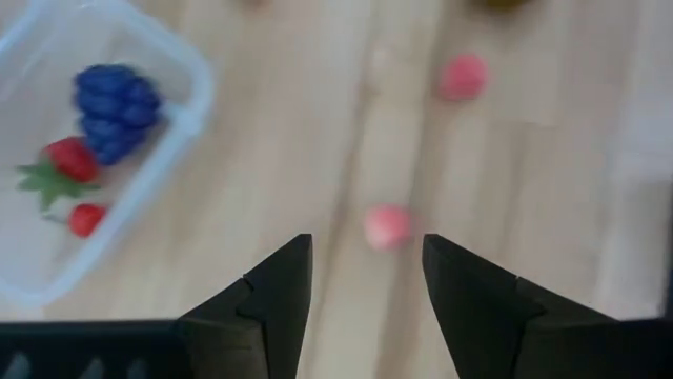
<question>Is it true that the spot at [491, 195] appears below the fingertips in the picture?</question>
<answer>No.</answer>
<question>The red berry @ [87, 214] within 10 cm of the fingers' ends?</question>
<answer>no</answer>
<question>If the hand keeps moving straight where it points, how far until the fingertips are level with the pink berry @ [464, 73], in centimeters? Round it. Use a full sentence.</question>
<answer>For the fingertips to be even with the pink berry @ [464, 73], the arm must advance 14 cm.</answer>
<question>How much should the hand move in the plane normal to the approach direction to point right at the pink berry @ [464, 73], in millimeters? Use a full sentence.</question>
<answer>In the tool frame, pointing the fingers straight at the pink berry @ [464, 73] calls for a shift of 70 mm right and 53 mm up.</answer>
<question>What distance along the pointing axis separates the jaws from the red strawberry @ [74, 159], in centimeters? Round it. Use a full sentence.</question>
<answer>The approach depth from the fingertips to the red strawberry @ [74, 159] is about 12 cm.</answer>
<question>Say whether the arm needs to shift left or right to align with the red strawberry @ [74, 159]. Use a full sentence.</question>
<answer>Measured against the claw, the red strawberry @ [74, 159] lies left.</answer>
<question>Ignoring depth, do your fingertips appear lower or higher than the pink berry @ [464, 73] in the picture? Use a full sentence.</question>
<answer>In the picture, the fingertips appear lower than the pink berry @ [464, 73].</answer>
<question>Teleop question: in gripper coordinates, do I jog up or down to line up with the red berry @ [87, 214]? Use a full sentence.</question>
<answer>To aim directly at the red berry @ [87, 214], the end effector must shift, in its own frame, down.</answer>
